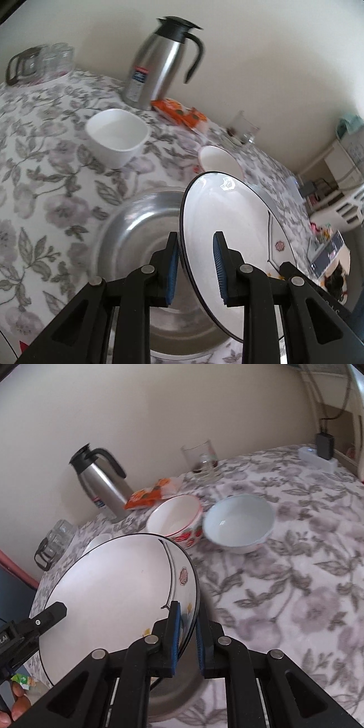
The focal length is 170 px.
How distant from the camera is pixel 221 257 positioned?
3.44 inches

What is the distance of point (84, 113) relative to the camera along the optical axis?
339 millimetres

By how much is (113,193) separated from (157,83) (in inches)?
11.75

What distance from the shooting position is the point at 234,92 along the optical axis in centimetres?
51.5

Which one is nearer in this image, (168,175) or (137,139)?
(137,139)

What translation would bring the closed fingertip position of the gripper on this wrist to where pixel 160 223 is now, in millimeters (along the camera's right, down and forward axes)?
(-40, 15, 109)

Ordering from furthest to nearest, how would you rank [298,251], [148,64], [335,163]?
[335,163] → [298,251] → [148,64]

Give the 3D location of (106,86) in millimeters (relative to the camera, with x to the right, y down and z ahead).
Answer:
(-240, -301, 441)

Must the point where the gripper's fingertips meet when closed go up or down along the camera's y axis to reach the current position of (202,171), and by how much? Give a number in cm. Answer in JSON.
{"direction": "up", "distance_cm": 6.2}

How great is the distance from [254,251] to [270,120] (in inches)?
22.00

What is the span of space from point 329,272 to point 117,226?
66.8 centimetres

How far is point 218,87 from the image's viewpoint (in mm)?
510

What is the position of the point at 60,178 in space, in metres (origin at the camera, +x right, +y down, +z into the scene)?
(-0.203, -0.009, 0.235)

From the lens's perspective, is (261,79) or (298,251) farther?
(261,79)

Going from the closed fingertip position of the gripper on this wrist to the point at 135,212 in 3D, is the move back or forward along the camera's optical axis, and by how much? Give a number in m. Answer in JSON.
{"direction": "forward", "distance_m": 0.082}

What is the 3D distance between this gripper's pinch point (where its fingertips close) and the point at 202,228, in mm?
25

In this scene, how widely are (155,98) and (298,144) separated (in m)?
0.603

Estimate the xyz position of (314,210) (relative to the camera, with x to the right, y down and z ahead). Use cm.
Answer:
(55.2, 11.3, 56.0)

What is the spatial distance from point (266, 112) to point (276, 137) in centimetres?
12.3

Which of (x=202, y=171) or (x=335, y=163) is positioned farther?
(x=335, y=163)

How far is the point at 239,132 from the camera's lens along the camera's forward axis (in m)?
0.461

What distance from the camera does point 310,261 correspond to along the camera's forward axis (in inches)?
14.98

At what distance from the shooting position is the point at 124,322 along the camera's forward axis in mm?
43

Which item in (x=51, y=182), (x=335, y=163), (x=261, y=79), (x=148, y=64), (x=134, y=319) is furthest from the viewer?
(x=335, y=163)

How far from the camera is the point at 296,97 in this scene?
1.541 ft

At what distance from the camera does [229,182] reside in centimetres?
19.2

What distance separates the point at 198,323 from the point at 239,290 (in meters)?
0.176
